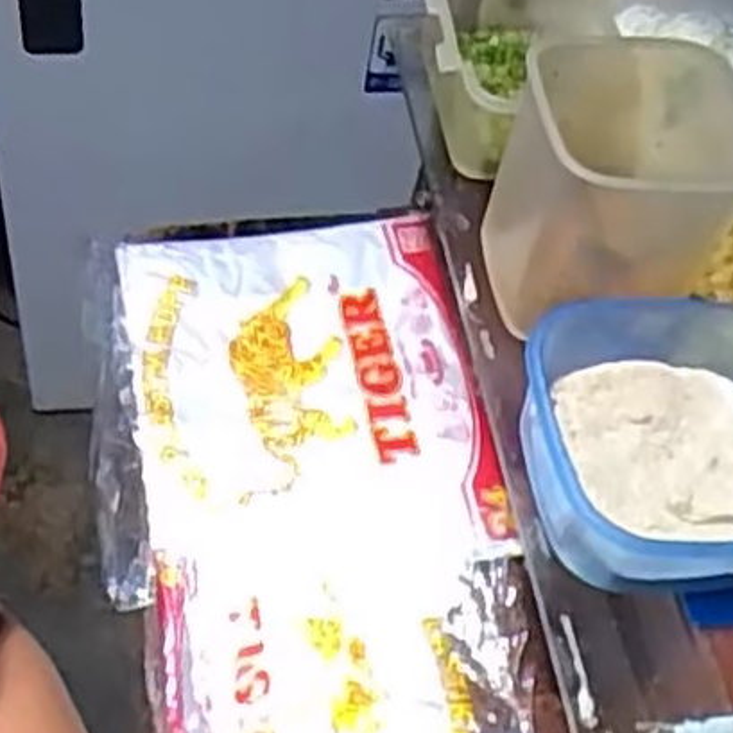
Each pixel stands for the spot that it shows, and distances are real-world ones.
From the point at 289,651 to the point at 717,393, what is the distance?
0.238m

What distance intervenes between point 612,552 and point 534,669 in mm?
167

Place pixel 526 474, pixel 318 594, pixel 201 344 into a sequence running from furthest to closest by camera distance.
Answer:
pixel 201 344 > pixel 318 594 > pixel 526 474

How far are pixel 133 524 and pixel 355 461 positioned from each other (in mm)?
128

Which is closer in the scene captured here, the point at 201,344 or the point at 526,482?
the point at 526,482

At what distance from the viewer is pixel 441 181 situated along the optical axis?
63.8cm

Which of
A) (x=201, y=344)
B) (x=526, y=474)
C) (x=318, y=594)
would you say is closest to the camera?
(x=526, y=474)

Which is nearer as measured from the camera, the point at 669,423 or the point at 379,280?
the point at 669,423

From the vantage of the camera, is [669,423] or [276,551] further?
[276,551]

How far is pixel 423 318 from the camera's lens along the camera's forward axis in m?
0.754

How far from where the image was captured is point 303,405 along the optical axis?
707 millimetres

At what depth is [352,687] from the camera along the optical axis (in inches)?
23.71

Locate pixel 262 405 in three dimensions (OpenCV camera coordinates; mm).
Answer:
(-60, 23, 702)

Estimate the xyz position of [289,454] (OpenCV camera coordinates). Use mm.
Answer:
(-44, 50, 690)

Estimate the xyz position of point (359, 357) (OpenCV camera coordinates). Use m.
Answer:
(-0.005, -0.005, 0.735)

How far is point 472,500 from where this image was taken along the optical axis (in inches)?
26.62

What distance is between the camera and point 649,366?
21.88 inches

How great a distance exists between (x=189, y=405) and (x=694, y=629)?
316 millimetres

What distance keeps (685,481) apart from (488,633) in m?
0.155

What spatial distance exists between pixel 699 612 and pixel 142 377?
34.5 centimetres

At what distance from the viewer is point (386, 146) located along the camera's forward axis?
1.395 metres

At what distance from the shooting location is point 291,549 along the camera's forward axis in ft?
2.080

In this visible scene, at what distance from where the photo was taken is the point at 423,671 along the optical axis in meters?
0.617
